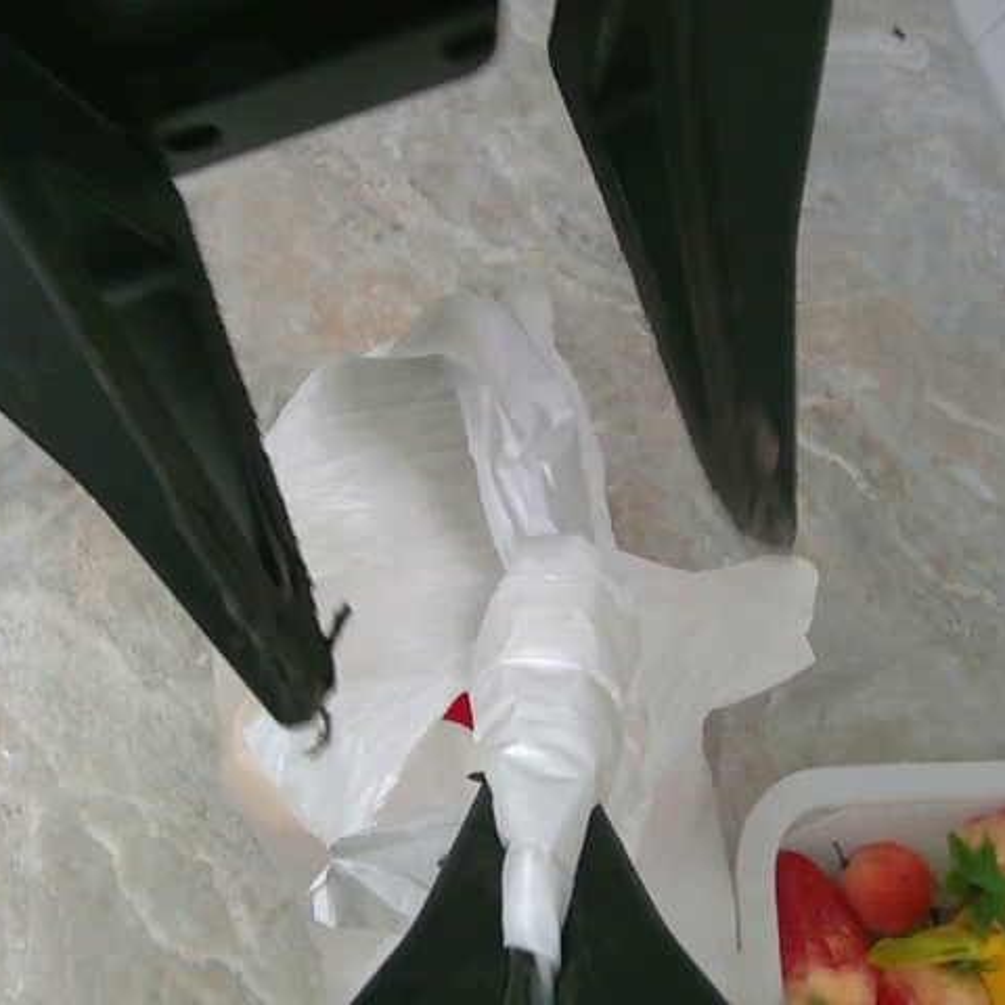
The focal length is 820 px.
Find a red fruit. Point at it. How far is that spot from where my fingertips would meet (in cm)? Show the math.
Where the fingertips would meet: pixel (536, 803), depth: about 9.5 cm
Red fruit: pixel (884, 880), depth: about 35.8 cm
Forward = object depth - fingertip depth = 35.8 - 9.5 = 26.3 cm
Right of the fingertips: about 15.9 cm
Down from the fingertips: about 13.1 cm
Total distance = sqrt(forward^2 + right^2 + down^2) = sqrt(26.3^2 + 15.9^2 + 13.1^2) = 33.4 cm
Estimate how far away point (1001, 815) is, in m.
0.321
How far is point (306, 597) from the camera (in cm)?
10.1
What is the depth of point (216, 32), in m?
0.100
